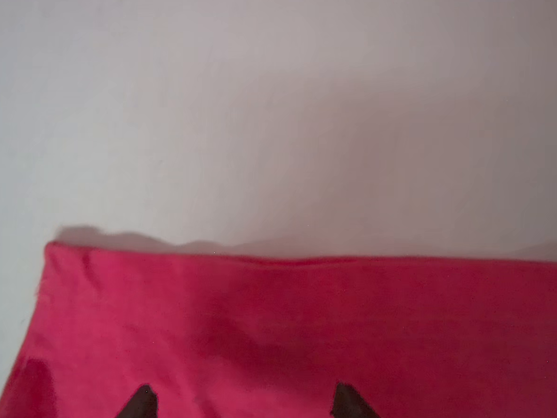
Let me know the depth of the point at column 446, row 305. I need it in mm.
113 millimetres.
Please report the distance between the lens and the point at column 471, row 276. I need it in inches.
4.5 inches.
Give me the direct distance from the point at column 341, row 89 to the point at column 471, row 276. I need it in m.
0.075 metres.
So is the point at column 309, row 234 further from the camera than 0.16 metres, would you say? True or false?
False.
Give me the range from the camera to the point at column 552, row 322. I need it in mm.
111 millimetres.
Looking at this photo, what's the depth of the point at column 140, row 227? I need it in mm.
120 millimetres.
